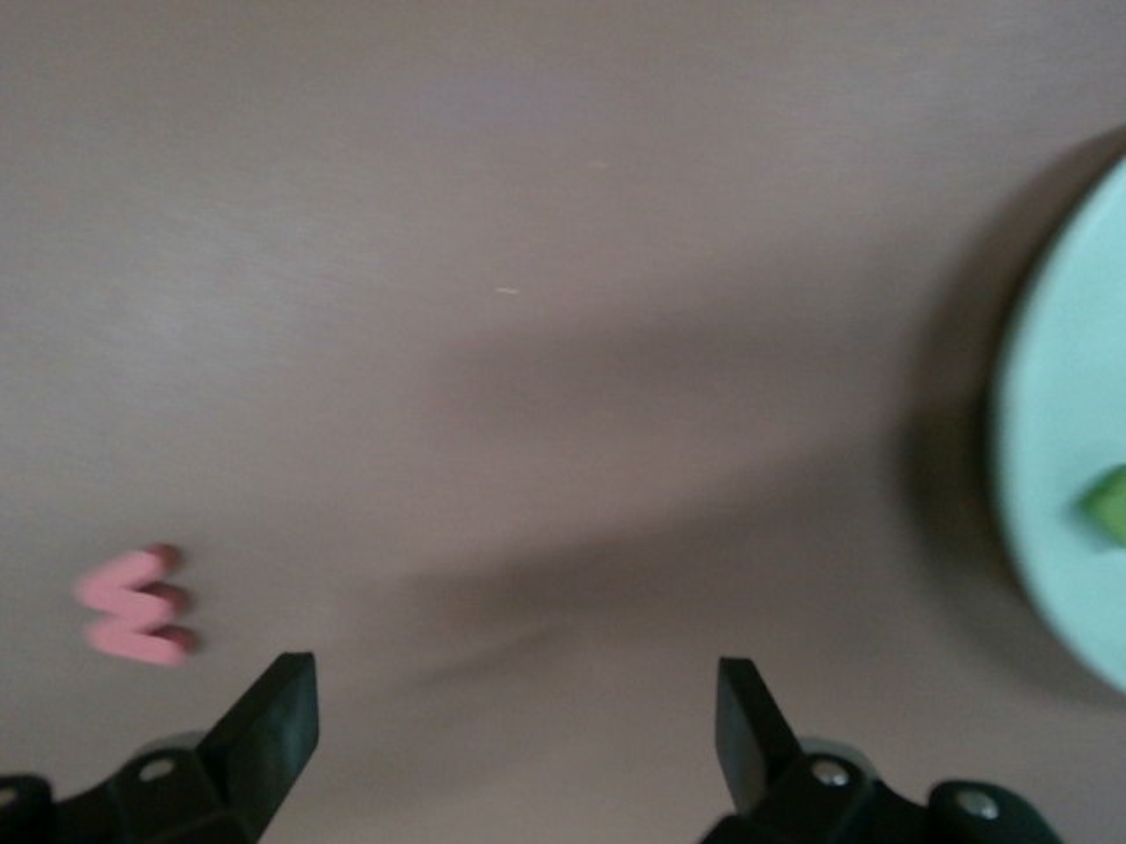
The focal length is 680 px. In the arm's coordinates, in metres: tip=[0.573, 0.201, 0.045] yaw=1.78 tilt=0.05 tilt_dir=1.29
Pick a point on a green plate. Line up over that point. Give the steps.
Green plate: at (1056, 440)
Where the gripper would land: (524, 592)
Gap right in the image: about 0.163 m
Gap up in the image: about 0.047 m
Image right, in the arm's axes = (cos(yaw), sin(yaw)) = (cos(1.78), sin(1.78)) = (-0.208, 0.978)
Image up, in the arm's axes = (-sin(yaw), cos(yaw)) = (-0.978, -0.208)
Move = gap right * image right + gap up * image up = 0.163 * (-0.208, 0.978) + 0.047 * (-0.978, -0.208) = (-0.080, 0.150) m
Goal = tip + move = (0.573, 0.201) + (-0.080, 0.150) = (0.493, 0.351) m
Distance to move = sqrt((-0.080)^2 + 0.150^2) = 0.170 m
Lined up before moving (within 0.02 m)? 0.170 >= 0.02, so no
